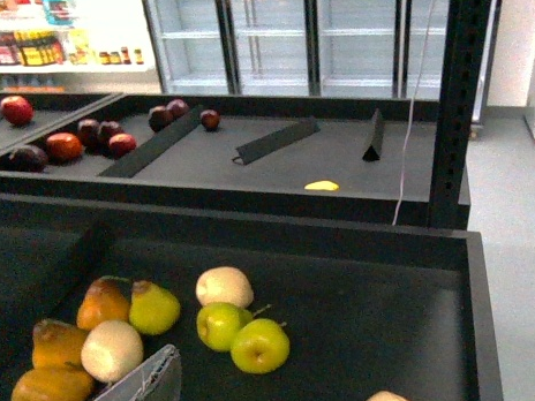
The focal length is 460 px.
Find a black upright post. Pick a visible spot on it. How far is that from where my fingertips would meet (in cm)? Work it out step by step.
Where the fingertips would meet: pixel (367, 365), depth ~ 10.0 cm
Black upright post: pixel (451, 96), depth ~ 72.9 cm
Ahead = object depth - fingertip depth = 72.9 - 10.0 = 62.9 cm
Right of the fingertips ~ 18.4 cm
Down from the fingertips ~ -28.8 cm
Total distance = sqrt(ahead**2 + right**2 + down**2) = sqrt(62.9**2 + 18.4**2 + (-28.8)**2) = 71.6 cm
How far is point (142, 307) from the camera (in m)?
0.690
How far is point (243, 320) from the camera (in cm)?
67.0
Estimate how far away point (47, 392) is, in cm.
56.0
